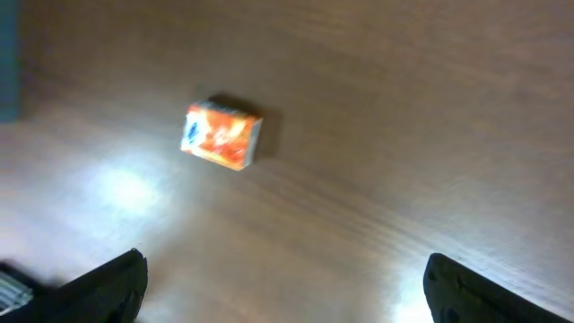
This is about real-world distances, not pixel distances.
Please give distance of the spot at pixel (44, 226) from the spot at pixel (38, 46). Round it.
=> About 0.27 m, straight-line.
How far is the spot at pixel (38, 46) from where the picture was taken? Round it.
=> 0.38 m, roughly.
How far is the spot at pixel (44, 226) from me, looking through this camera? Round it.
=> Close to 0.45 m.
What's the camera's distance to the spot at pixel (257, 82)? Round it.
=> The spot at pixel (257, 82) sits about 0.30 m away.
